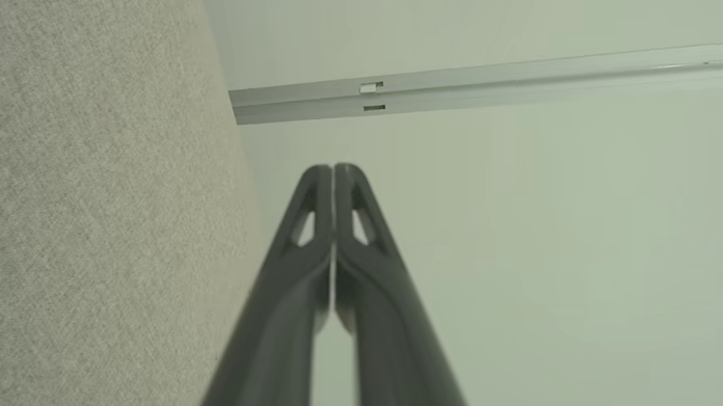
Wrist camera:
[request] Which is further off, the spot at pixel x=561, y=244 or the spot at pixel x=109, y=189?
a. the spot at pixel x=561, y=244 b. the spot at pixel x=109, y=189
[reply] a
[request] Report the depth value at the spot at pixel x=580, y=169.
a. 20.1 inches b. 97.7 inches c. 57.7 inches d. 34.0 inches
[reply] d
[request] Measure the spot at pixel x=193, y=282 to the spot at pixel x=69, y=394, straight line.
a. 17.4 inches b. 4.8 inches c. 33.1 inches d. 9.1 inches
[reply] b
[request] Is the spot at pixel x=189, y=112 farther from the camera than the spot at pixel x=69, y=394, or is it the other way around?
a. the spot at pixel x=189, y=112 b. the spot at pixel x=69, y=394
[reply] a
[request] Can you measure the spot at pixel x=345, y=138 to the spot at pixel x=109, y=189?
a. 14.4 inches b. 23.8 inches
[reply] b
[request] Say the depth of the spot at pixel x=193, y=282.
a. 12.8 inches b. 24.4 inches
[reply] a
